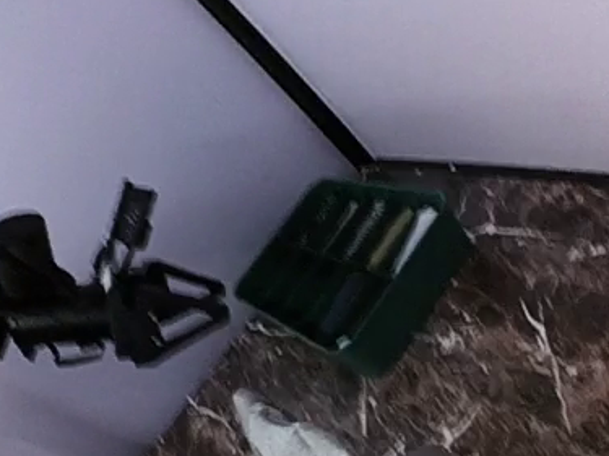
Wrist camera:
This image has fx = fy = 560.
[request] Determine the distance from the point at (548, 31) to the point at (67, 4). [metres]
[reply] Roughly 0.667 metres.
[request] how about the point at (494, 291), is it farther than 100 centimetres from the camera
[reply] No.
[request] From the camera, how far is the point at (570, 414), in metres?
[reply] Roughly 0.442 metres.
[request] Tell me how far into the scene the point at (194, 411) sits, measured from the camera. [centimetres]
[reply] Roughly 82.8 centimetres.
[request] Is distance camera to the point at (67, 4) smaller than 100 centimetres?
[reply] Yes.
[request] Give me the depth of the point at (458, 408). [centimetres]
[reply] Roughly 53.1 centimetres.
